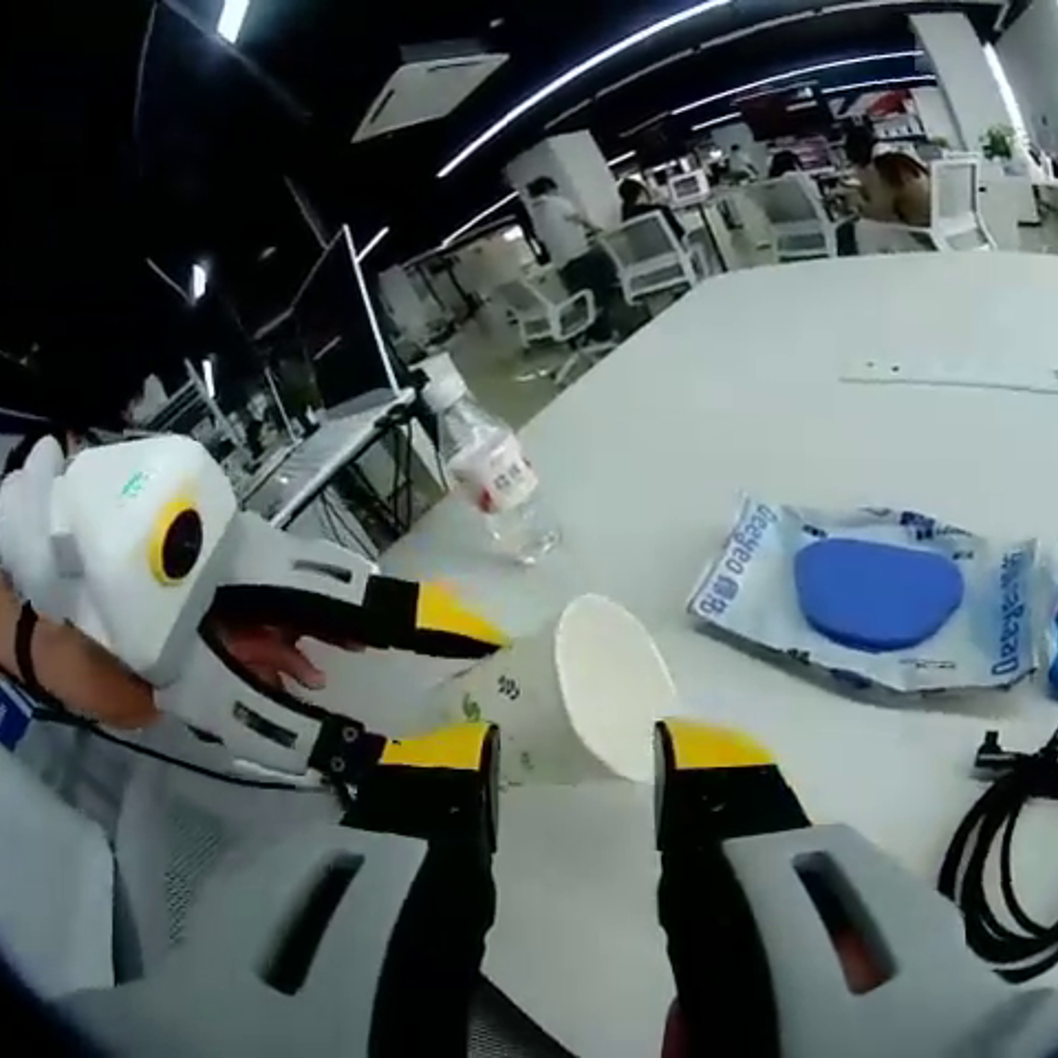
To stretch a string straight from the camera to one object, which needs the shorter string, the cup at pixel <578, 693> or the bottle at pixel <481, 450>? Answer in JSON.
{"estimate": "the cup"}
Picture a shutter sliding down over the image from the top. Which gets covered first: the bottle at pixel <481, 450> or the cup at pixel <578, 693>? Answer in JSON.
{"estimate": "the bottle"}
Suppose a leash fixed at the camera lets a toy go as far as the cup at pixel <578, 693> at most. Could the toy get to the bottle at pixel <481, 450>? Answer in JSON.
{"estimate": "no"}
